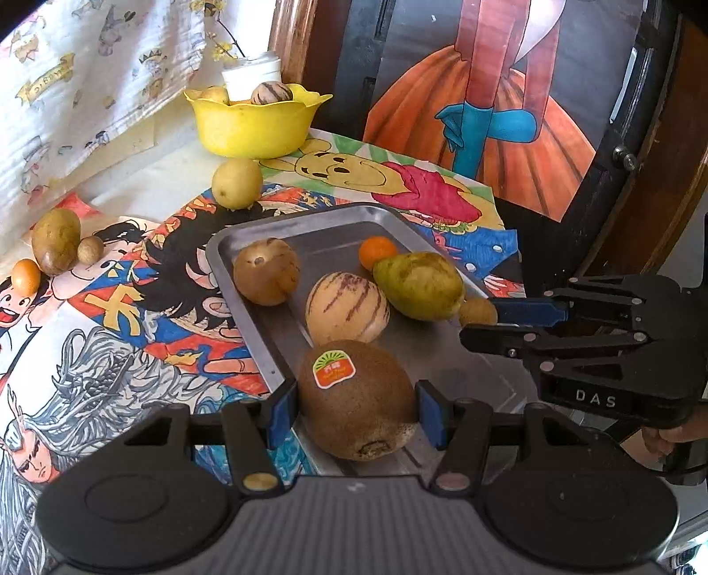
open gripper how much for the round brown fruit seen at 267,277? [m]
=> Approximately 0.048 m.
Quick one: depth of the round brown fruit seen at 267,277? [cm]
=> Approximately 21.3 cm.
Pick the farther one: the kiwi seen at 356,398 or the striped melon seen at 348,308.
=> The striped melon.
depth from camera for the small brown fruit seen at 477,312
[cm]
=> Approximately 20.1 cm.
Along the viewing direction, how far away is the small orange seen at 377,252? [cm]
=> Approximately 27.1 cm.
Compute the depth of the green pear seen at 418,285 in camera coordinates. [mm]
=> Approximately 223 mm.
